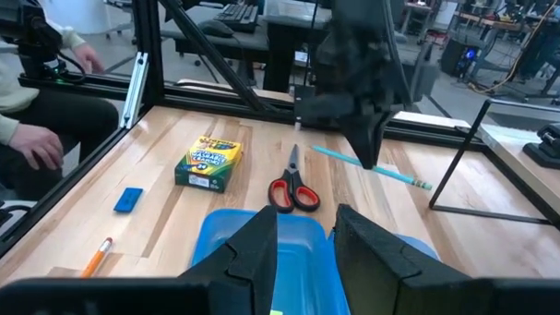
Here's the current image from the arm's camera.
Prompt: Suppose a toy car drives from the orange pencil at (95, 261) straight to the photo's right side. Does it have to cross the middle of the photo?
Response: yes

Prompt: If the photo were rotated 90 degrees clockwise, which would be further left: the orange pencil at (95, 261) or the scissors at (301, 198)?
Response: the orange pencil

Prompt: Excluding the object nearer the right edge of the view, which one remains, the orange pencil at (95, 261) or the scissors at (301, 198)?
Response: the orange pencil

